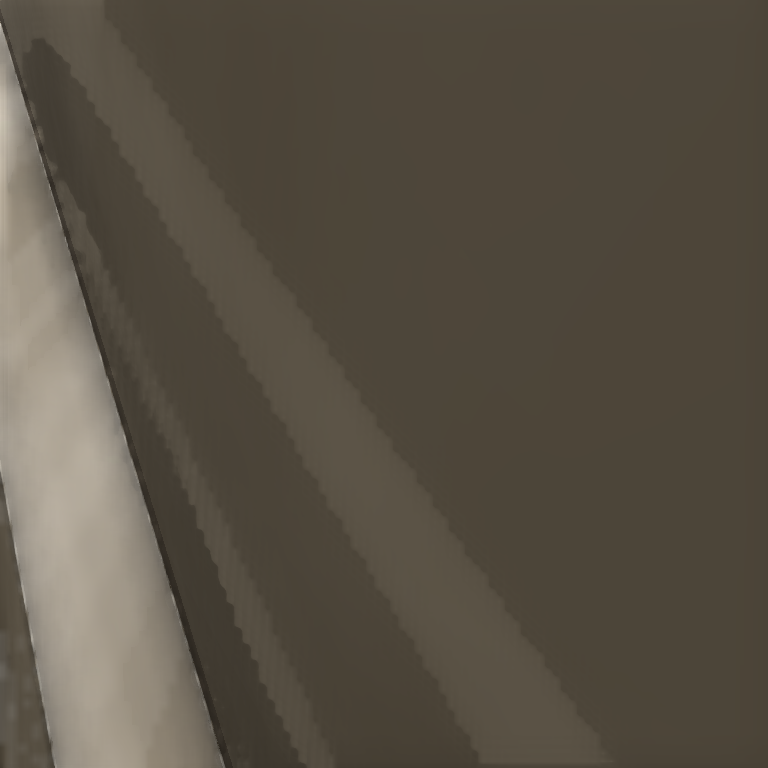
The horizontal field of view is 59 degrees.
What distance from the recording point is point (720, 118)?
7.2 centimetres

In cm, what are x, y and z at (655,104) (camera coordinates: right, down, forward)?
(3.1, -3.2, 7.8)

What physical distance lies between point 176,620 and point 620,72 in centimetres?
69.3

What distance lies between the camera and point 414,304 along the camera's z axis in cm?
13.7

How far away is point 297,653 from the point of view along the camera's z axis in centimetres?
28.4

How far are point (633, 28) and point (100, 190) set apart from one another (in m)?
0.52

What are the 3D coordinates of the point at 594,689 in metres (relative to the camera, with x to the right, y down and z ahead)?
(0.034, 0.050, 0.112)

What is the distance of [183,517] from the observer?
1.646 feet

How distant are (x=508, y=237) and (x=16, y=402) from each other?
0.81 m

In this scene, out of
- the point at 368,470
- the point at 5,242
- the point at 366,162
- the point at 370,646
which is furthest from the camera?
the point at 5,242

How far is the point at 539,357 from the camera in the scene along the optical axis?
10.6 cm

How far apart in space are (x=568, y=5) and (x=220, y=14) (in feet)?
0.49

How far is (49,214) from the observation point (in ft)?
3.23

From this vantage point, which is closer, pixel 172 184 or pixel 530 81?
pixel 530 81

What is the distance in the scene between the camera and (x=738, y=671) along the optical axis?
0.279 feet

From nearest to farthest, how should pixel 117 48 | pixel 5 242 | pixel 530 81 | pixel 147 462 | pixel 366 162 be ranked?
pixel 530 81 → pixel 366 162 → pixel 117 48 → pixel 147 462 → pixel 5 242

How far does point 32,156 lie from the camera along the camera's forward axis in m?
1.05

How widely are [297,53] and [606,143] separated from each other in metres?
0.10

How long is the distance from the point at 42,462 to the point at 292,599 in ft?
1.91

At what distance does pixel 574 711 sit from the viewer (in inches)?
4.64

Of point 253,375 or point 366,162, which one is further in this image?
point 253,375

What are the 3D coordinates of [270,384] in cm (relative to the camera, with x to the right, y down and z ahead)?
(-3.9, 0.0, 23.6)

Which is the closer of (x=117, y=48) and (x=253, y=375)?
(x=253, y=375)
